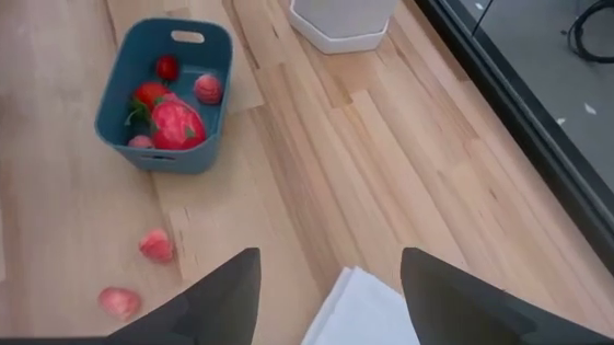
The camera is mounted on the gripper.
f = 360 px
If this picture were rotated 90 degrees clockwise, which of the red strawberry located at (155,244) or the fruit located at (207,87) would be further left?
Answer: the red strawberry
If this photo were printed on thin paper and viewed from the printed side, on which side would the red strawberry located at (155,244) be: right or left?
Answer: left
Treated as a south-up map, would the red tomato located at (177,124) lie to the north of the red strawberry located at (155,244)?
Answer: no
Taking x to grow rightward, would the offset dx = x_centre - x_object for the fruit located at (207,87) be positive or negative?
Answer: positive
